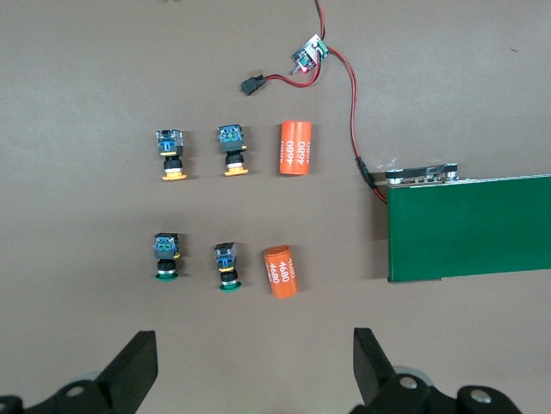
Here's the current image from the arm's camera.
Query: The orange cylinder near (278, 256), left of the hand or right of it?
Result: right
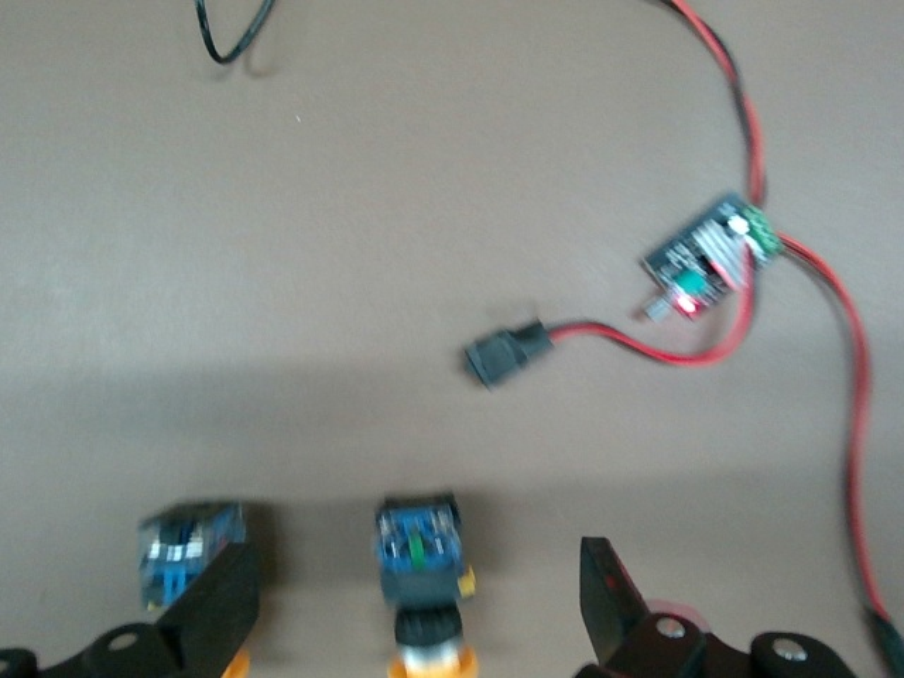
Query: The small circuit board near (698, 264), left of the hand or right of it?
Result: right
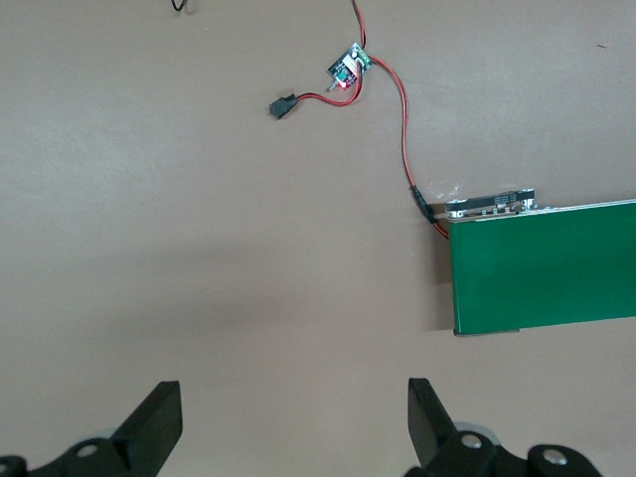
Query: The small circuit board near (343, 70), left of the hand or right of it?
Result: right
